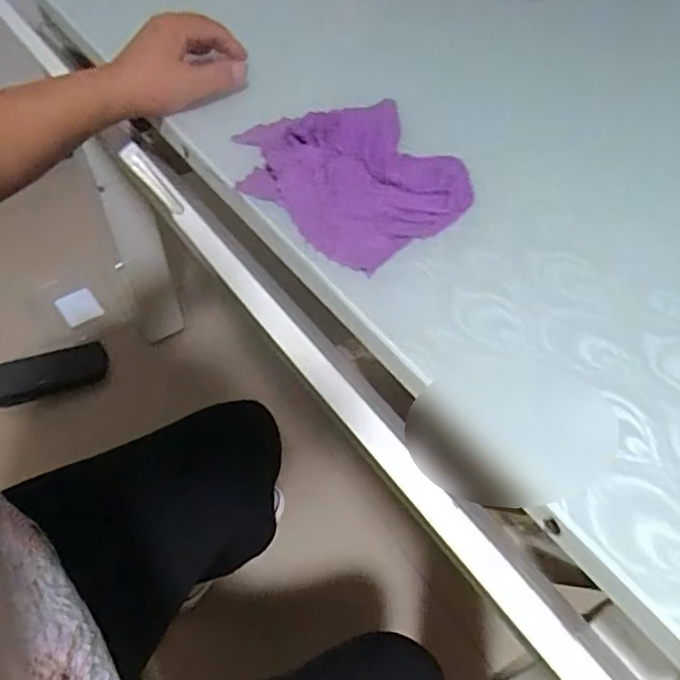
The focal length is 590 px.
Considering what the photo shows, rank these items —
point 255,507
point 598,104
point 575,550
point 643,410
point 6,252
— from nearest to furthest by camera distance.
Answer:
point 575,550
point 643,410
point 255,507
point 598,104
point 6,252

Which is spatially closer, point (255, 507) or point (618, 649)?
point (618, 649)

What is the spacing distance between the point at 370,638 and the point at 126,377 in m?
0.98

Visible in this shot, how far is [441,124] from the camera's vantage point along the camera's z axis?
111.2 cm

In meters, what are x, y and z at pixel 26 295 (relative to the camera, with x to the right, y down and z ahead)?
(-0.720, -0.101, 1.347)

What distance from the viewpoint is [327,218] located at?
422 mm

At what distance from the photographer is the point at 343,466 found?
3.477ft

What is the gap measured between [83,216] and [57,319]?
0.810ft

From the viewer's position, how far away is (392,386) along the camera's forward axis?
51.2 cm

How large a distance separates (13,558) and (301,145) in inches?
13.02

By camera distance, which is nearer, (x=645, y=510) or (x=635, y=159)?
(x=645, y=510)

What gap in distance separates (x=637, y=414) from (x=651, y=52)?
66.9 centimetres

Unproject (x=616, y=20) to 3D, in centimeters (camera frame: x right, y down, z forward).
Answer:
(33.4, -38.8, 73.3)

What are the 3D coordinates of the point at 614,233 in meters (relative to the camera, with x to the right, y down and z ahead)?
(0.501, -0.194, 1.102)

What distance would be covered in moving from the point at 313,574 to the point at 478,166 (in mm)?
835

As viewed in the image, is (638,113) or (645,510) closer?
(645,510)

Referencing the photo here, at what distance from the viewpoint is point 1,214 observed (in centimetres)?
130.5

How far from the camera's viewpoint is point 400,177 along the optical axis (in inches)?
16.90

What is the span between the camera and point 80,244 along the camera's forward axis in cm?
133.5

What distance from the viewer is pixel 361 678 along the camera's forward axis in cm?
52.4

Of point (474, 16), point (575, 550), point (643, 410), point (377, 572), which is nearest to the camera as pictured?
point (575, 550)

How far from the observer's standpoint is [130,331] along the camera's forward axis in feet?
4.45

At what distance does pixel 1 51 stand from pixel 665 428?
1.54 meters
